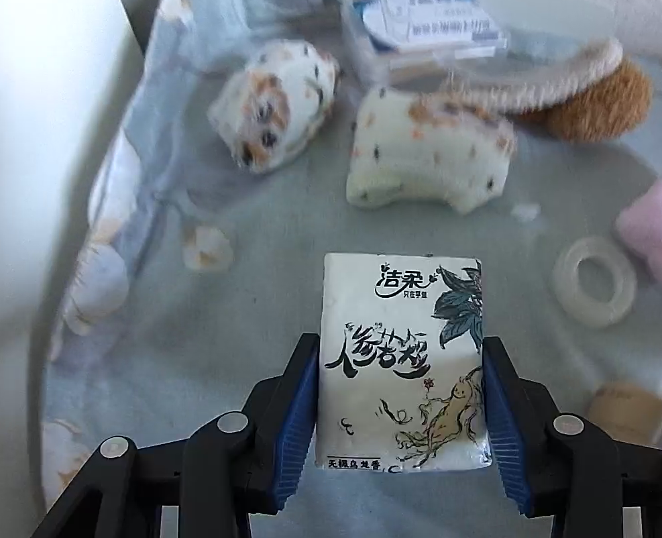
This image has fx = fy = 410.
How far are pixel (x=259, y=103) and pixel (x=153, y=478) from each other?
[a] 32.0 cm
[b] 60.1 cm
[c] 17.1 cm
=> [c] 17.1 cm
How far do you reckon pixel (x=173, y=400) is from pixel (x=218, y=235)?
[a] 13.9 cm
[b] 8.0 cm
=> [b] 8.0 cm
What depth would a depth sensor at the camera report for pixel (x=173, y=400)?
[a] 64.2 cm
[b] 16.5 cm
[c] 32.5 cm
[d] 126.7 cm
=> [b] 16.5 cm
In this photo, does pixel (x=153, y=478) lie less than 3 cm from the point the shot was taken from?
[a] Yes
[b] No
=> [b] No
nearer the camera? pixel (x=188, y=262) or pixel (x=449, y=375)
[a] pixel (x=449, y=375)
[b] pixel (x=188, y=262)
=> [a] pixel (x=449, y=375)
